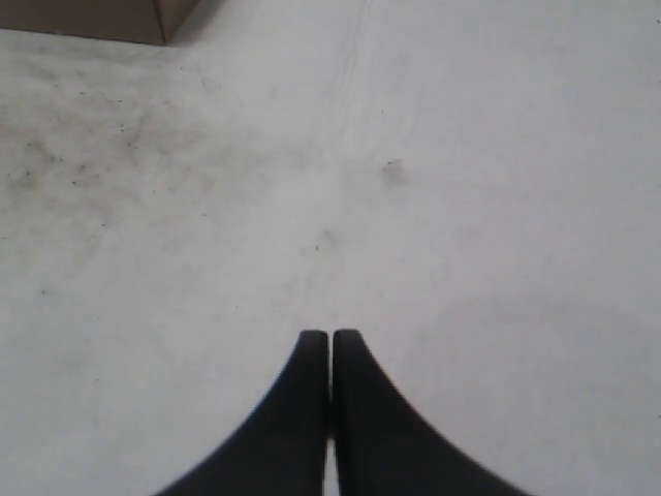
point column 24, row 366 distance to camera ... 21 cm
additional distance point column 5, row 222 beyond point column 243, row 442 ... 18 cm
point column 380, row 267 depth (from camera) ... 25 cm
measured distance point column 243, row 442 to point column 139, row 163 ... 24 cm
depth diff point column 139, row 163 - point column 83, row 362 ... 8 cm
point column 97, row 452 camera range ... 19 cm
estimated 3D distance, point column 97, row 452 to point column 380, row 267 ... 14 cm
